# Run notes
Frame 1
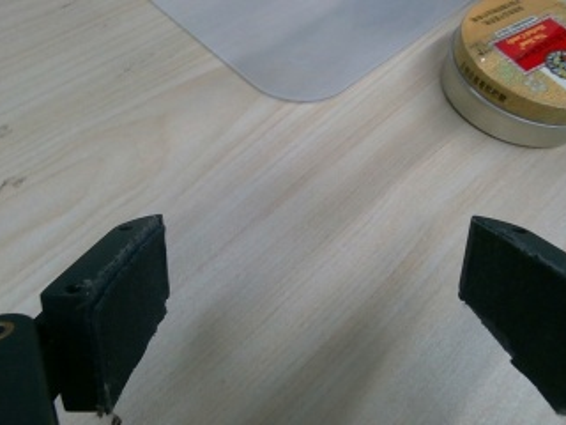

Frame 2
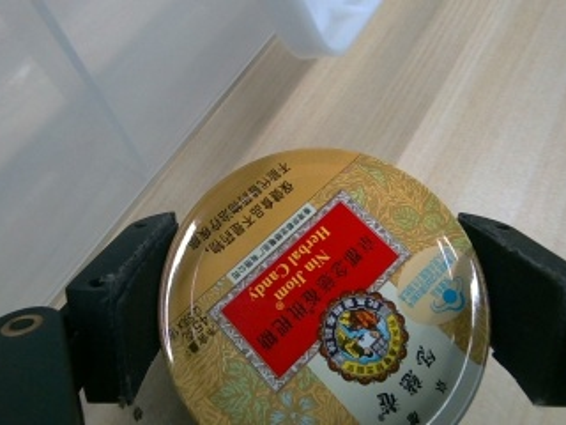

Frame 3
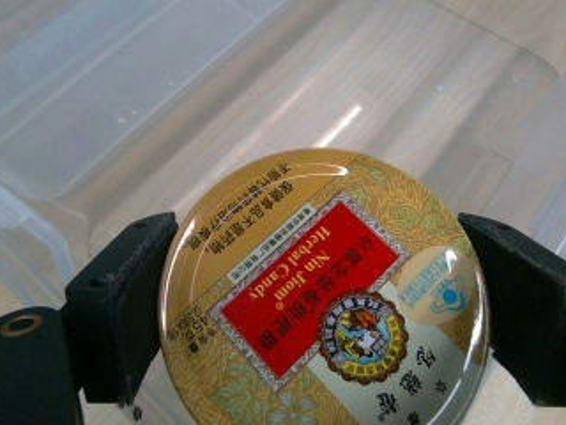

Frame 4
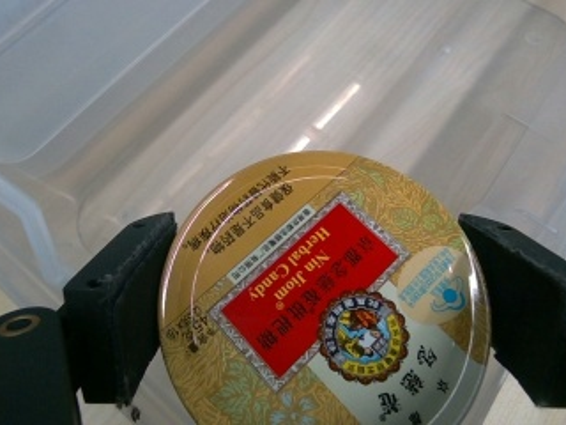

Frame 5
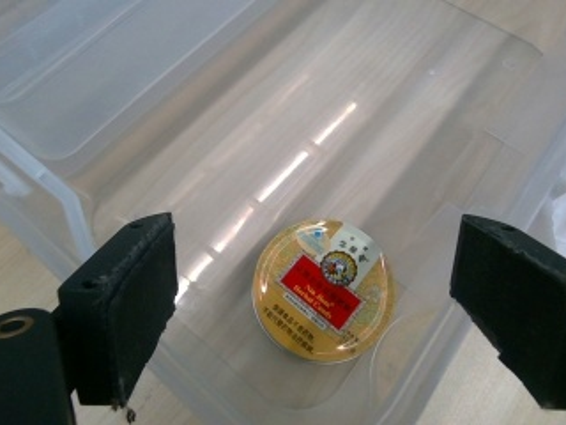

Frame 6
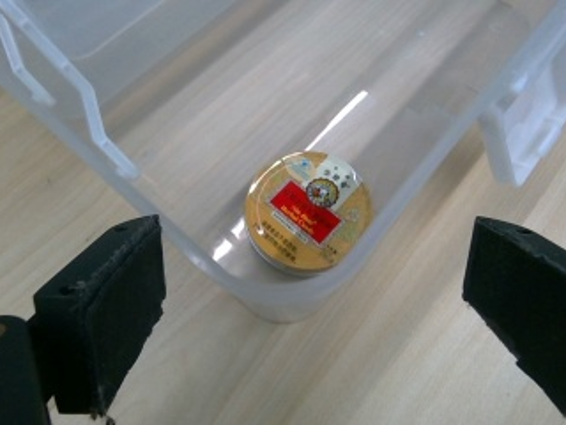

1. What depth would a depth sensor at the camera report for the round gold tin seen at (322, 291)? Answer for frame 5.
187 millimetres.
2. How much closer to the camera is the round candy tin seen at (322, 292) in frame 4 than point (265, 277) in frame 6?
143 millimetres.
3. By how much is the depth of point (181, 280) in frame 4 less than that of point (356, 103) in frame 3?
184 millimetres.
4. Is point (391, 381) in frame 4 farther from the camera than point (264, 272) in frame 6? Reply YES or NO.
NO.
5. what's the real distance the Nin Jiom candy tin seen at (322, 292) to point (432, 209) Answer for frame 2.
30 millimetres.
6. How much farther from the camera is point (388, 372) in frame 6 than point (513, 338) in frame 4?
122 millimetres.
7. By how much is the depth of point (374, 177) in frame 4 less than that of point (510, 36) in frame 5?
206 millimetres.
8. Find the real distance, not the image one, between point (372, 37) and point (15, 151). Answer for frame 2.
132 millimetres.
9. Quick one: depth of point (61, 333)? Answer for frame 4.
60 millimetres.
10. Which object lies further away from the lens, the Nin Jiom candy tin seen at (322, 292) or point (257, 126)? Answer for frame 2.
Point (257, 126).
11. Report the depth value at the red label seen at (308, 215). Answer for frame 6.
209 millimetres.
